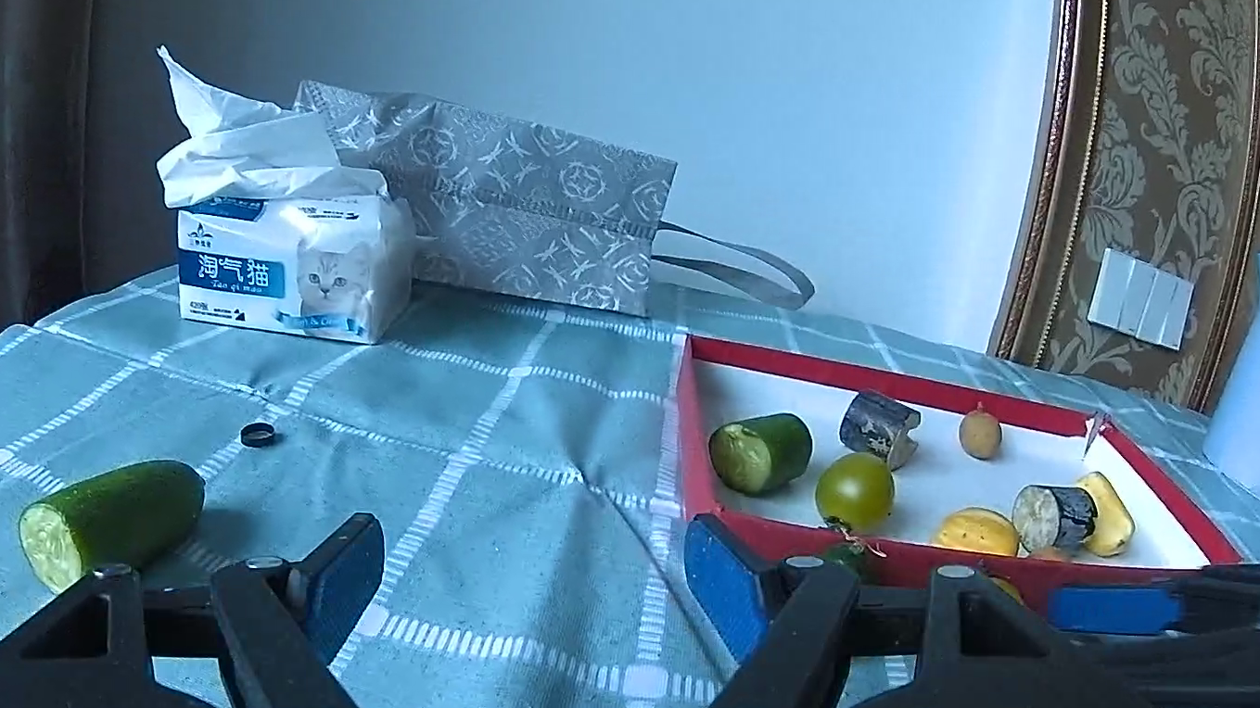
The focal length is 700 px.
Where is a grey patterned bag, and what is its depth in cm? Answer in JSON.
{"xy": [534, 207], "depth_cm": 49.8}
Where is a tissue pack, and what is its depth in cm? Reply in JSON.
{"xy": [292, 262], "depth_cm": 37.2}
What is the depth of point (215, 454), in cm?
26.7
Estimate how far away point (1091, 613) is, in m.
0.20
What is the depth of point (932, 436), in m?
0.38
